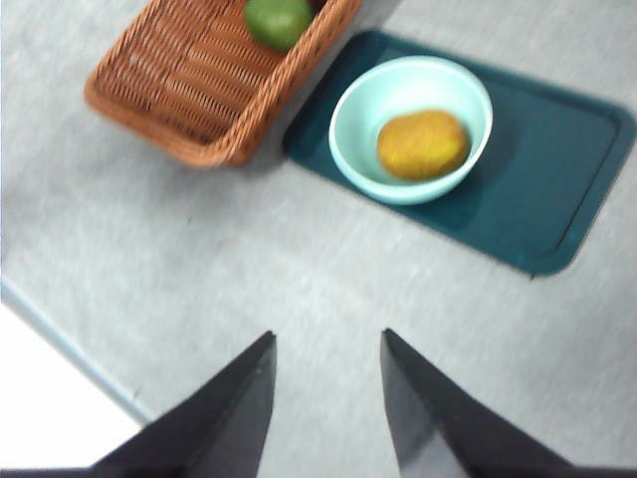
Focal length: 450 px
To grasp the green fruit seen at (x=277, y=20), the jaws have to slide left.
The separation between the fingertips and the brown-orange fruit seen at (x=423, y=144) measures 25.5 centimetres.
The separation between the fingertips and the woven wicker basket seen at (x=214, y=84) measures 41.1 centimetres.
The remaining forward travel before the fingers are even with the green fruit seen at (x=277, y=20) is 35.3 centimetres.
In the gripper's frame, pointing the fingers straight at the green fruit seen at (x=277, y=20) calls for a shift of 4.5 centimetres left and 10.8 centimetres up.
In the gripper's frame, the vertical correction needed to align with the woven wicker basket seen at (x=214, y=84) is 5.2 centimetres up.
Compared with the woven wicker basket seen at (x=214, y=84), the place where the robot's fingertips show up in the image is lower.
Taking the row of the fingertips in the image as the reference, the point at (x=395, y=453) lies below it.
